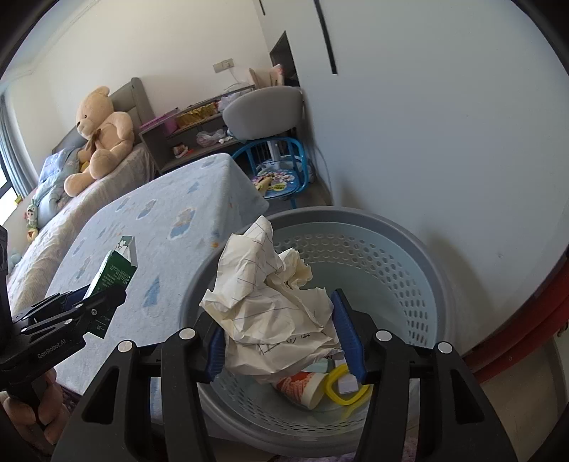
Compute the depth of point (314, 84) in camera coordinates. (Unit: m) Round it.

0.59 metres

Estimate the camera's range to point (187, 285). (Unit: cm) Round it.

26 centimetres

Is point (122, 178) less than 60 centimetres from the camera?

no

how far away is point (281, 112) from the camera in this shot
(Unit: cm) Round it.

84 centimetres

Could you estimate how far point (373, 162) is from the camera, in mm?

411 millimetres

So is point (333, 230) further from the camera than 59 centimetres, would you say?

no

